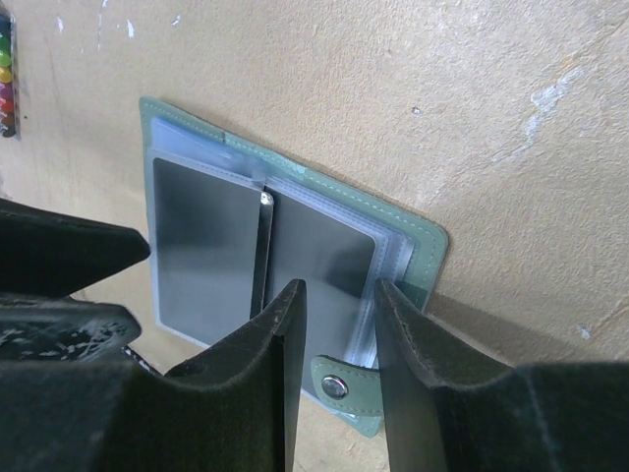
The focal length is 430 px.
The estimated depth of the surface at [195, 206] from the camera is 8 inches.
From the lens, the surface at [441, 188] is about 5 inches away.
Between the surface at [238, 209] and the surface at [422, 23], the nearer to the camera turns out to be the surface at [422, 23].
